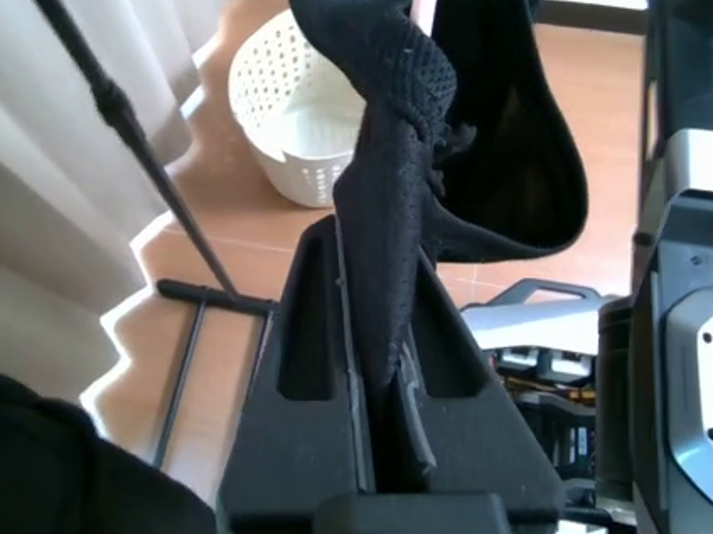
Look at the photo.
Compute the depth of the spot at pixel 10,430 in camera coordinates. Use meters. Return JSON.
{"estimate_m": 0.28}
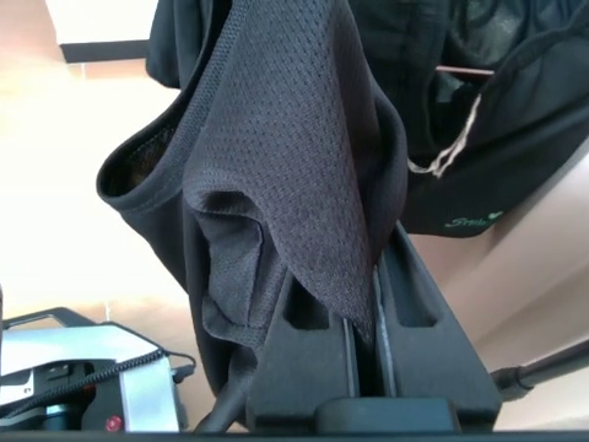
Compute the depth of the spot at pixel 86,278 in camera coordinates. Use meters. Return JSON.
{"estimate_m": 1.18}
